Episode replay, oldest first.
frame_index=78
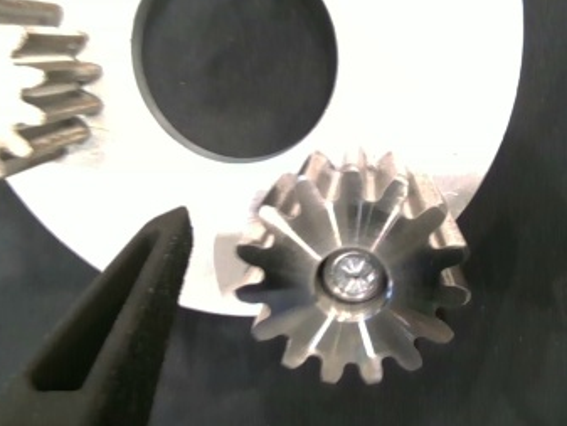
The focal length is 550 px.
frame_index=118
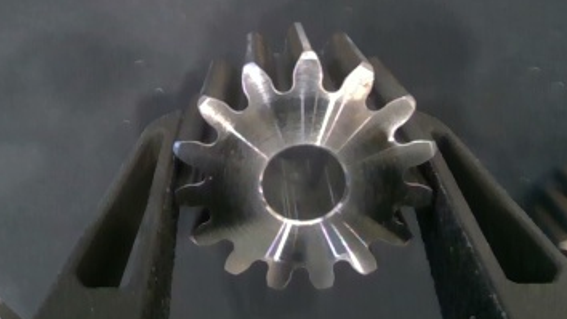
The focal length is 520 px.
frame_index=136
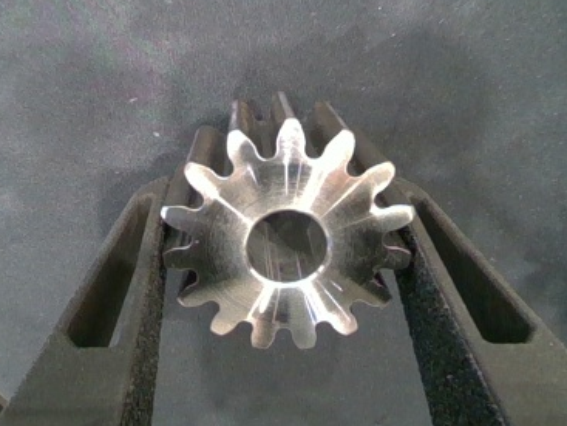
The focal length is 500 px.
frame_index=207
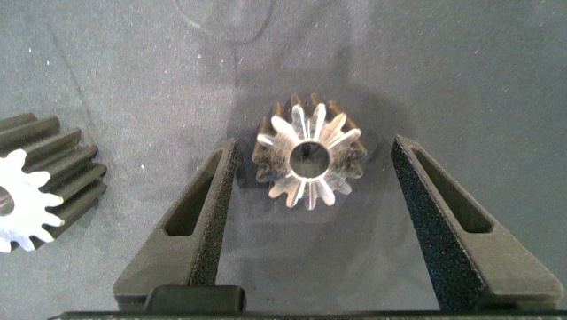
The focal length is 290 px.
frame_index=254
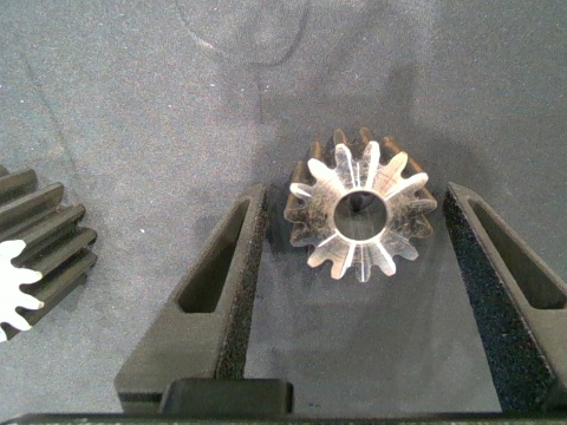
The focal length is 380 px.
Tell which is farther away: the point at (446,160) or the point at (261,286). point at (261,286)
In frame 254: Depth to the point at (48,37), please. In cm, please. 12.1
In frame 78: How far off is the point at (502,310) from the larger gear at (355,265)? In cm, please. 6.6
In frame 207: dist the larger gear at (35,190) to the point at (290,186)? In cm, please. 9.2
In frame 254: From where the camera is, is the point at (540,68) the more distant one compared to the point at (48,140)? No
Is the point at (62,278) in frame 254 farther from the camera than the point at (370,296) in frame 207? No
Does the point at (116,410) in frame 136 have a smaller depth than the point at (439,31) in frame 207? Yes
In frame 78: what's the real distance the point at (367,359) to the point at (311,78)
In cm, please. 7.1
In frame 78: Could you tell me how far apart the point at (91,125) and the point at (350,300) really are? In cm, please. 8.3
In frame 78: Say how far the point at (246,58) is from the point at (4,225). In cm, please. 8.6
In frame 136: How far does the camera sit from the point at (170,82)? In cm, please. 13.1
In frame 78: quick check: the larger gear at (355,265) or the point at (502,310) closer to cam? larger gear at (355,265)
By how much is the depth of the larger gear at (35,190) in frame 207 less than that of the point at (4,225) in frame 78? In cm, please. 6.2
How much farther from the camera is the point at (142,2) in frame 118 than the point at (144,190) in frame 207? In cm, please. 2.4
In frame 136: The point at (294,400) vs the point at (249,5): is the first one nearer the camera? No
